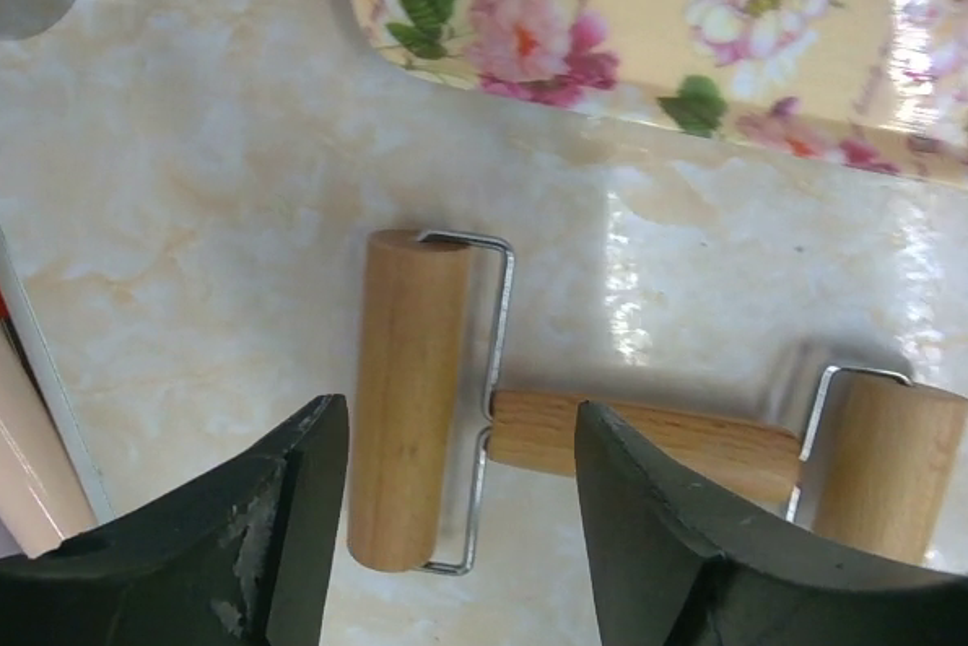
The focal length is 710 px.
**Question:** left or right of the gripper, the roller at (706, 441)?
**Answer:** Right.

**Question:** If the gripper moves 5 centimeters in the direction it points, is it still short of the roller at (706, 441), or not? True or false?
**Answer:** False.

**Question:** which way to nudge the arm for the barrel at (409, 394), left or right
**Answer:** Left.

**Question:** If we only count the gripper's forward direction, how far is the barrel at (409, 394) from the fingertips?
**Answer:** 0.04 meters.

